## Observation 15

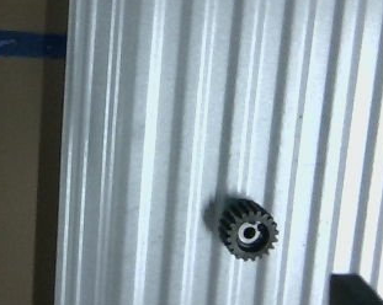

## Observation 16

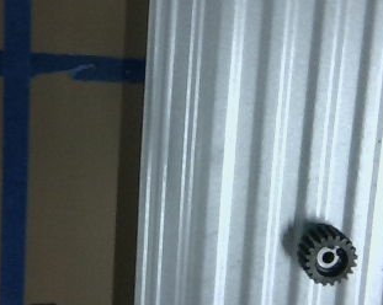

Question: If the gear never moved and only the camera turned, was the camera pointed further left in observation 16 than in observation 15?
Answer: yes

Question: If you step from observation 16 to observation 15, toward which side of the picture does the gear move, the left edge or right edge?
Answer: left edge

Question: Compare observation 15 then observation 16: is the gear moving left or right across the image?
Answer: right

